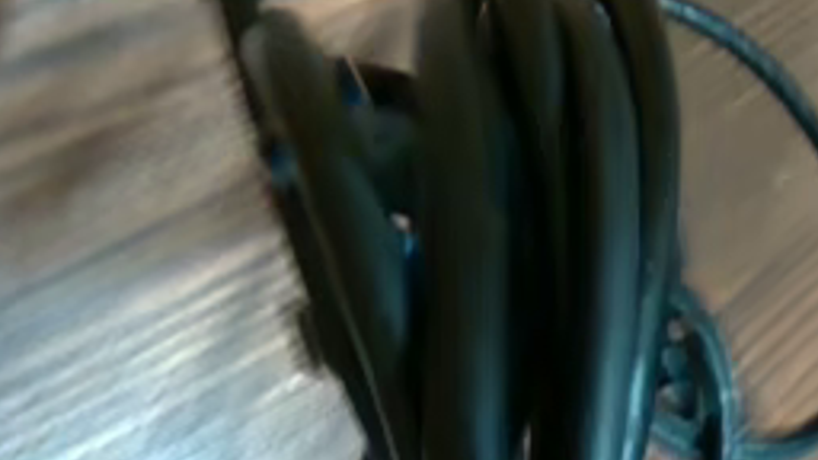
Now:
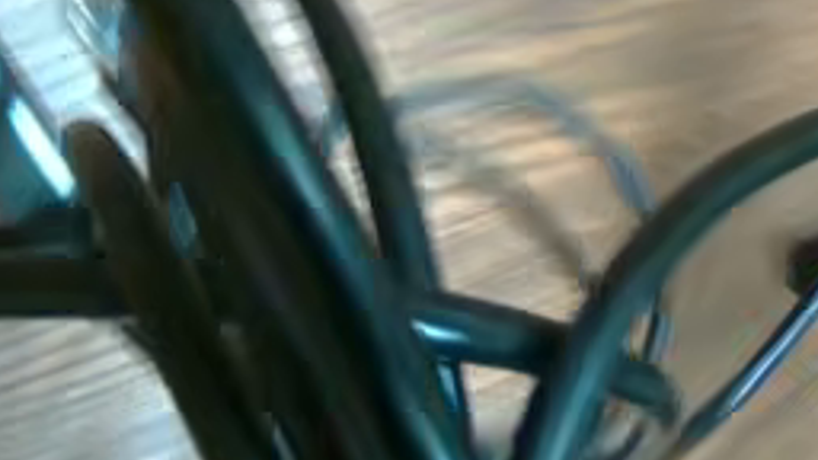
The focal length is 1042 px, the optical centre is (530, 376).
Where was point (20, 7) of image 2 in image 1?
out of view
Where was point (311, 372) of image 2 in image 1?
moved
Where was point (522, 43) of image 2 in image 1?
out of view
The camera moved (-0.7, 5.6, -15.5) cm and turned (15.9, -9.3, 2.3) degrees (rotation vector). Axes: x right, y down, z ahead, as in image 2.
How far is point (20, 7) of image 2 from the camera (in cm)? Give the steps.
In image 1: out of view, so can't triangulate
Depth by eye ~ 28.7 cm
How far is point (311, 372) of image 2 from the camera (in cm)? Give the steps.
In image 1: it moved, so can't triangulate
Depth by eye ~ 7.0 cm
